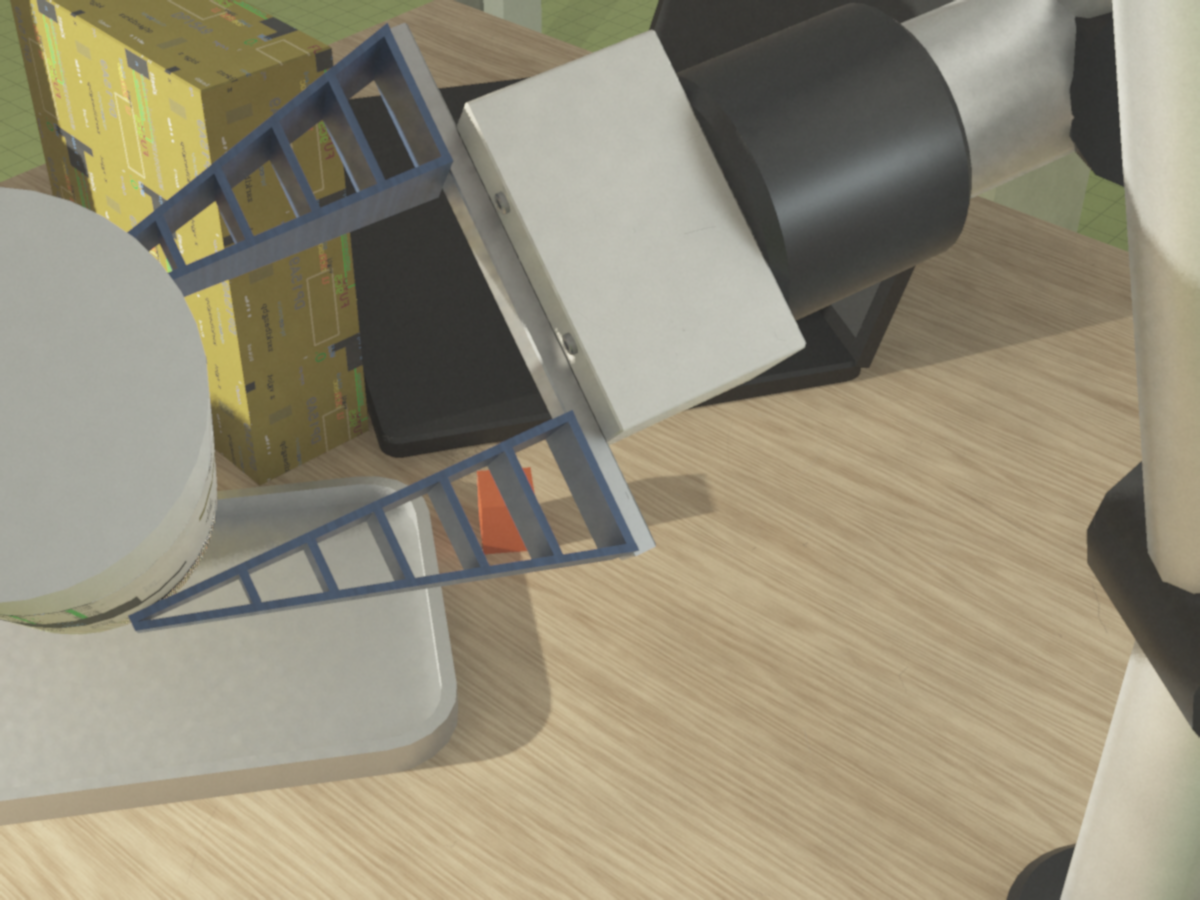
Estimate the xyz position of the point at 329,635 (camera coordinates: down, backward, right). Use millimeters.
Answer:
(76, -675, -110)

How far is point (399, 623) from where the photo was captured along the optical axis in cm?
68.1

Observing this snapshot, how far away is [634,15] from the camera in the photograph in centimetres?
291.3

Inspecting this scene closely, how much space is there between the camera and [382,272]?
0.879m

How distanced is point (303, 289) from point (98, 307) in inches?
19.06

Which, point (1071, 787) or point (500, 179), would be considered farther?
point (1071, 787)

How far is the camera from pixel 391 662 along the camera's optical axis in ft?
2.177

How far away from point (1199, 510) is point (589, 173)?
0.548 feet

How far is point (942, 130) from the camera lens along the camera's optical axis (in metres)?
0.368

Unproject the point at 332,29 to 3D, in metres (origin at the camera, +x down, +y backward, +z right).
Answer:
(-0.725, -2.855, -0.461)

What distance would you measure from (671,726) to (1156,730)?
23.0 cm

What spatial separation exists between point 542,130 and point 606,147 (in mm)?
14

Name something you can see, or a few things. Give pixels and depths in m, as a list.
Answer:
- bottle (95,422): 0.237 m

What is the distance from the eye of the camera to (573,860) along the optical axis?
0.591 metres

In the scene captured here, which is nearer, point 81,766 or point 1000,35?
point 1000,35

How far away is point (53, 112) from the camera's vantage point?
29.50 inches

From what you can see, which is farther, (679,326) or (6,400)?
(679,326)

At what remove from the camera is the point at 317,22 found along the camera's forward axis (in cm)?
287.8
